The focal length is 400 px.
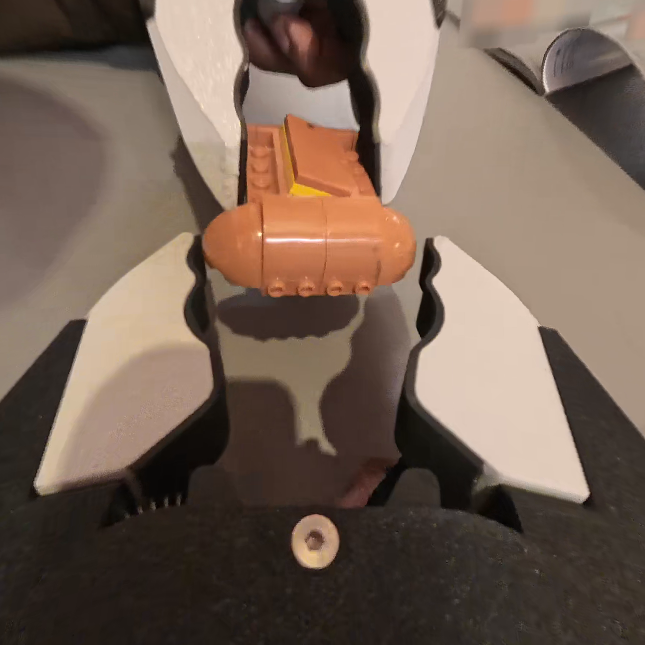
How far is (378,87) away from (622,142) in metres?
0.220

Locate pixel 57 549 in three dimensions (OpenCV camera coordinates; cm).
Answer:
(-3.4, 2.8, 5.7)

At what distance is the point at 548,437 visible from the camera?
0.071 m

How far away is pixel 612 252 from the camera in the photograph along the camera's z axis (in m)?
0.207

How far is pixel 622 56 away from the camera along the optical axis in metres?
0.256

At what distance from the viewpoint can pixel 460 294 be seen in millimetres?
100

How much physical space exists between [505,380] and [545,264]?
150 millimetres

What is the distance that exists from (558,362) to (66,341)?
0.100 m

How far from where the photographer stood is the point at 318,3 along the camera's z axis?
139 millimetres

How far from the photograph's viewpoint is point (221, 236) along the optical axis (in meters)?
0.101

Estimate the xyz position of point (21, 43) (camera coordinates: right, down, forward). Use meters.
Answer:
(-0.188, -0.176, 0.223)

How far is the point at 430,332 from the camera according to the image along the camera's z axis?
91 millimetres

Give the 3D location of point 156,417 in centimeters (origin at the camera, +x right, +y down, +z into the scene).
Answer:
(-2.8, 1.5, 7.1)

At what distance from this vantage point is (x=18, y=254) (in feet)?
0.615

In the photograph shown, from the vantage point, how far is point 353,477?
16.1cm
